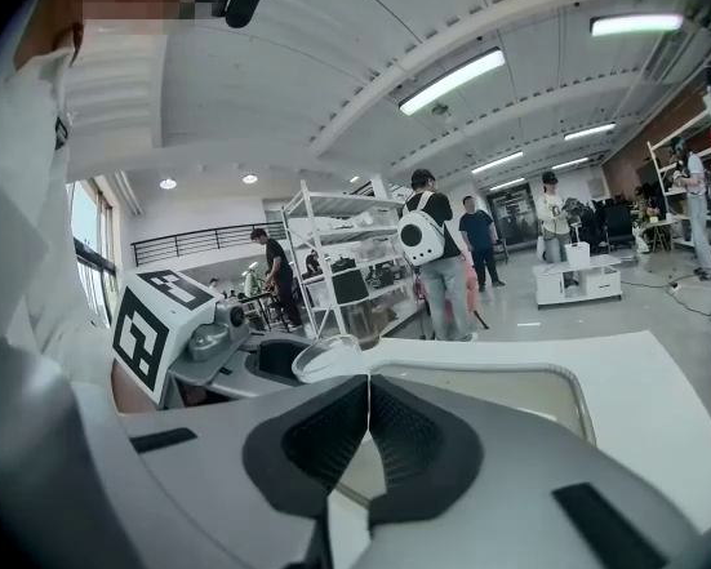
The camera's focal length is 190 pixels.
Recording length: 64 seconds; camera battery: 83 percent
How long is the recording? 64 seconds
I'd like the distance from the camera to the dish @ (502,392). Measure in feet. 0.7
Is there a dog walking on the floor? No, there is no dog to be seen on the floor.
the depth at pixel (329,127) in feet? 7.0
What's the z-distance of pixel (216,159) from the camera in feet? 6.4
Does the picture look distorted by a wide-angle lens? Yes, the scene looks curved and stretched, as with a fisheye lens.
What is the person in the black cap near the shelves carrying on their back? There is a white backpack with a black round spot on their back.
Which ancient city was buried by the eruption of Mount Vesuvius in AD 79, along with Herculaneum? Pompeii was buried by that eruption.
